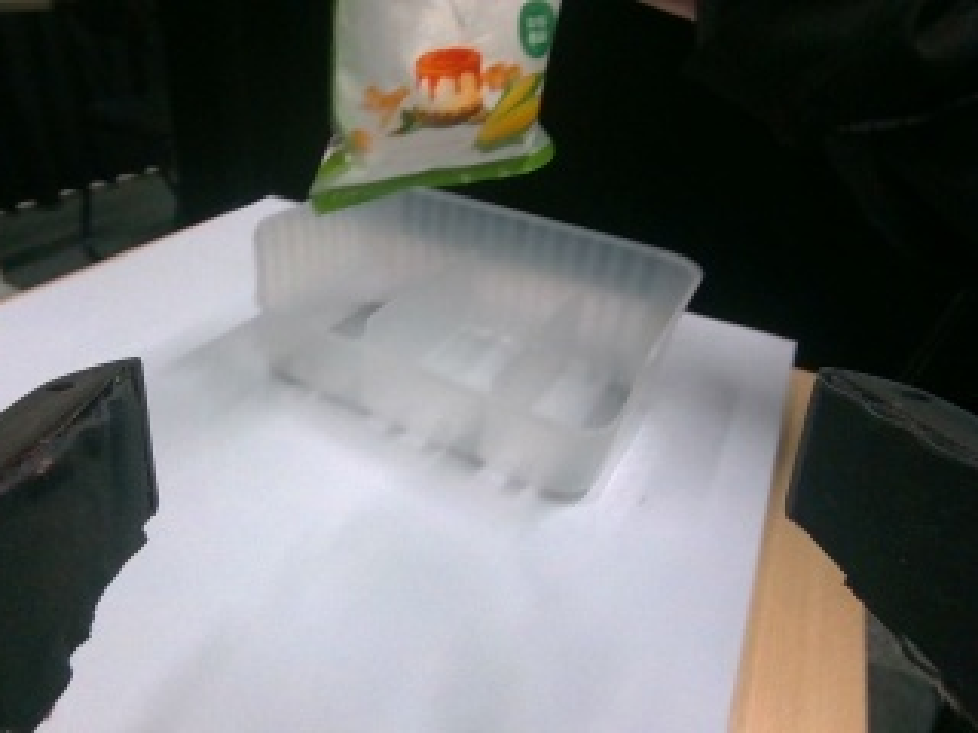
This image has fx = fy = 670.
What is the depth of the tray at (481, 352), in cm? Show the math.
Real size ≈ 25.5 cm
Edges: (254, 257), (640, 386)
Size in pixels = √((640 - 254)² + (386 - 257)²) = 407 px
Distance = focal length × real size / size in pixels = 670 × 25.5 / 407 = 42.0 cm
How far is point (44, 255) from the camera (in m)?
2.03
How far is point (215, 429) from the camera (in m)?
0.37
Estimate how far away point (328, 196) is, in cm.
30.2
